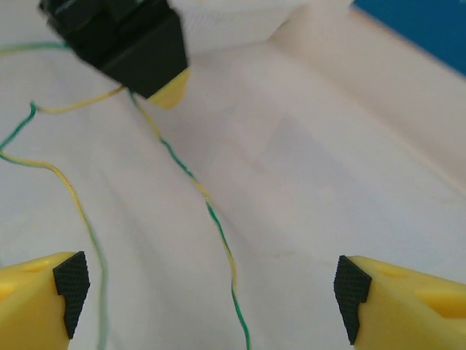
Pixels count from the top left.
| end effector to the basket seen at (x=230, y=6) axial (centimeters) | 42.8 |
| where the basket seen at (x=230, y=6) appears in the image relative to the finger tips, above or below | above |
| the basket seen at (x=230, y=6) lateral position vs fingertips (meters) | right by 0.028 |
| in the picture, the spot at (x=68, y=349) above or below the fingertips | below |
